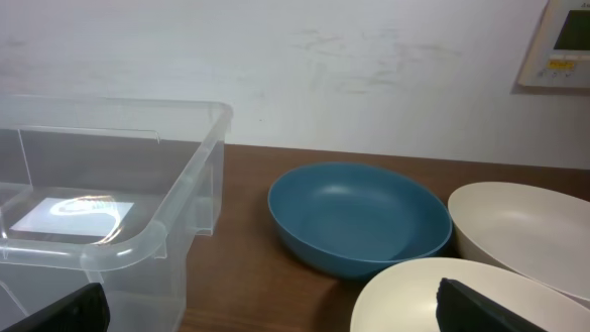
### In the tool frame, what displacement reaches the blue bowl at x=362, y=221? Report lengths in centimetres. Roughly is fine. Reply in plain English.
It's 12 cm to the right, 15 cm down and 29 cm forward in the gripper's frame.

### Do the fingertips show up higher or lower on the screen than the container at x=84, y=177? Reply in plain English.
The fingertips are lower in the image.

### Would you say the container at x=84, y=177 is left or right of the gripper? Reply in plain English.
Left for the container at x=84, y=177.

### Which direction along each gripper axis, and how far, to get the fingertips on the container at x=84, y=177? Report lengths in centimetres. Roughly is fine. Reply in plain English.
Measured from the fingertips in gripper coordinates, the container at x=84, y=177 lies 25 cm to the left, 11 cm down and 34 cm forward.

